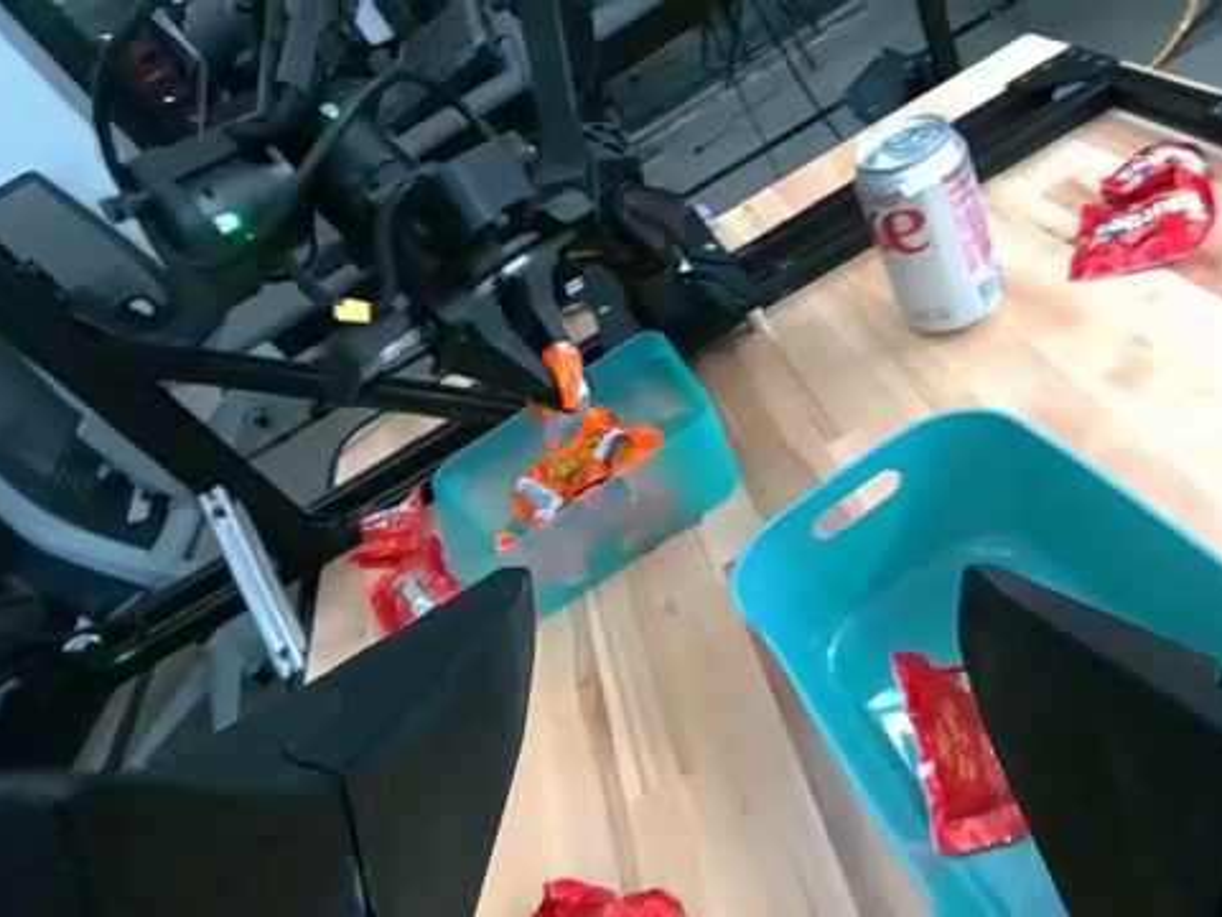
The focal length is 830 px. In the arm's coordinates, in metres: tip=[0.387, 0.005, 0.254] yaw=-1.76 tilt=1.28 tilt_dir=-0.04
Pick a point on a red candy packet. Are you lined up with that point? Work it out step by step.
Red candy packet: pixel (978, 818)
Going straight down, the gripper lands: below the picture
Gap right in the picture ≈ -0.009 m
Gap up in the picture ≈ 0.087 m
Picture right, in the arm's axes = (cos(yaw), sin(yaw)) = (cos(-1.76), sin(-1.76)) = (-0.188, -0.982)
Picture up, in the arm's axes = (-sin(yaw), cos(yaw)) = (0.982, -0.188)
Move = gap right × picture right + gap up × picture up = -0.009 × (-0.188, -0.982) + 0.087 × (0.982, -0.188) = (0.087, -0.008) m
Goal = tip + move = (0.387, 0.005) + (0.087, -0.008) = (0.474, -0.003) m
Distance to move = √(0.087² + (-0.008)²) = 0.087 m
Lined up (within 0.02 m)? 0.087 ≥ 0.02, so no
